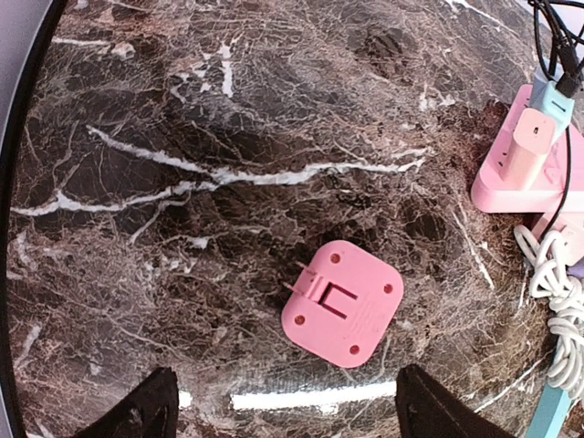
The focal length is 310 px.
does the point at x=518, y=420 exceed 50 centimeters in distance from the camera no
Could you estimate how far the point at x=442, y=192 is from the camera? It's roughly 21.5 centimeters from the lens.
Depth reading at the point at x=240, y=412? Depth: 17.2 centimeters.
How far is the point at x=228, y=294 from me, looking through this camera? Approximately 17.5 centimeters.
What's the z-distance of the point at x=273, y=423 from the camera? 17.7 centimeters or so.
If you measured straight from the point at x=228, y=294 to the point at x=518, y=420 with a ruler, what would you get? About 36.9 centimeters apart.
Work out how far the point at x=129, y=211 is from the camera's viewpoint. Depth: 16.3 centimeters.
